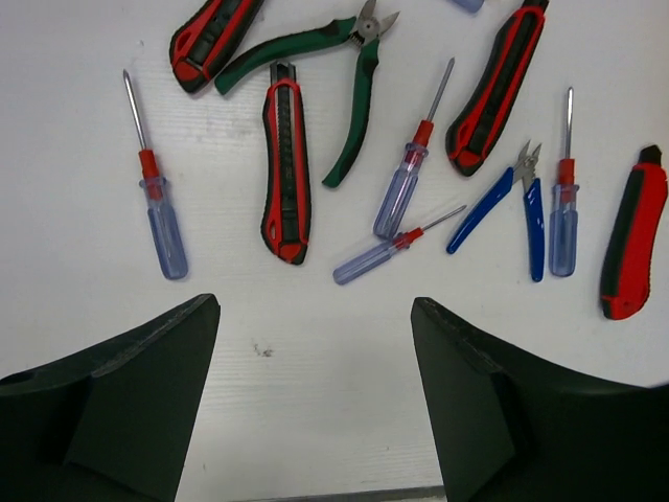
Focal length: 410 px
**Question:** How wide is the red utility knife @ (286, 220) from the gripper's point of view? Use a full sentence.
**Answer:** Width-wise, the red utility knife @ (286, 220) comes in at 1.2 inches.

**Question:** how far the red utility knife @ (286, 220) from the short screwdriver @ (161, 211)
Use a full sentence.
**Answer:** The distance from the red utility knife @ (286, 220) to the short screwdriver @ (161, 211) is 3.8 inches.

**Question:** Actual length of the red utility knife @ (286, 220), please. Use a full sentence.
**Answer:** The actual length of the red utility knife @ (286, 220) is close to 6.0 inches.

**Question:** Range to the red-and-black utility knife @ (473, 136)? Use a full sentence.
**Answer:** The red-and-black utility knife @ (473, 136) has a depth from the camera of 13.1 inches.

